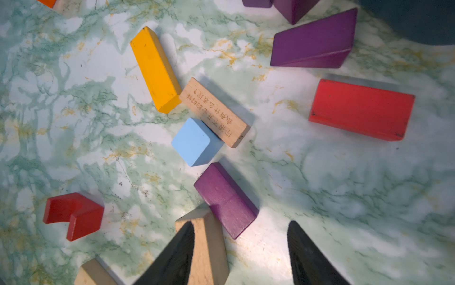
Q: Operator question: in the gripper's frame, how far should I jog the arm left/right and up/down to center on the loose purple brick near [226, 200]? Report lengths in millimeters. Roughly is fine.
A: left by 10 millimeters, down by 22 millimeters
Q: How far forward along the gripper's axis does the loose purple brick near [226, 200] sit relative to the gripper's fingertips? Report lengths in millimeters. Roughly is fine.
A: 43 millimeters
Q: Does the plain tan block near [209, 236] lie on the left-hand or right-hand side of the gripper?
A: left
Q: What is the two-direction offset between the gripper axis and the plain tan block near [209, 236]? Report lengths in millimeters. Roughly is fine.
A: left by 24 millimeters, down by 43 millimeters
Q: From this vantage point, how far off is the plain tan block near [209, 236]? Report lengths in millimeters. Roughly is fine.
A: 136 millimeters
